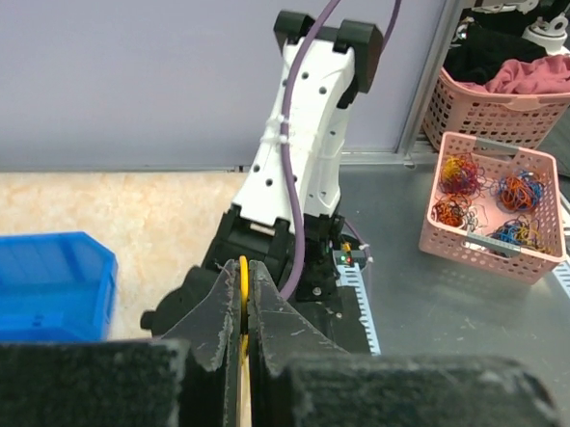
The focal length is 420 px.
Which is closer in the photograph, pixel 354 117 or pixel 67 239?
pixel 67 239

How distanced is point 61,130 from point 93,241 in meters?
0.39

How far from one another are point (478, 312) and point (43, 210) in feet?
2.67

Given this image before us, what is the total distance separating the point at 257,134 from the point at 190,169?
0.558 feet

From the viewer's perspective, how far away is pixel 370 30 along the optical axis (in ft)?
1.26

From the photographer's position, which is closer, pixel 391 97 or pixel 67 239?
pixel 67 239

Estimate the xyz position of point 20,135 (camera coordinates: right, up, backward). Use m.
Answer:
(-0.589, 0.175, -0.871)

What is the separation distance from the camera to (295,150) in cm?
37.5

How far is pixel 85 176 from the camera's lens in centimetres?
86.4

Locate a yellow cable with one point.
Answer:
[244, 277]

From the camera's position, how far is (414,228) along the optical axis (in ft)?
2.72

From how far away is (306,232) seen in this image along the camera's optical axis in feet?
2.12

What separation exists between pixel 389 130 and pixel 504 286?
402 millimetres

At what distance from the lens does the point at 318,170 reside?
1.799ft

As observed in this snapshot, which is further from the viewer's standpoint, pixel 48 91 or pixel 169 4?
pixel 48 91

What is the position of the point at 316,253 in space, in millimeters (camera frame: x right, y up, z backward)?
(51, -65, -697)

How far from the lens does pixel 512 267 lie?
0.73 metres

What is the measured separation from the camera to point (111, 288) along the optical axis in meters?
0.63
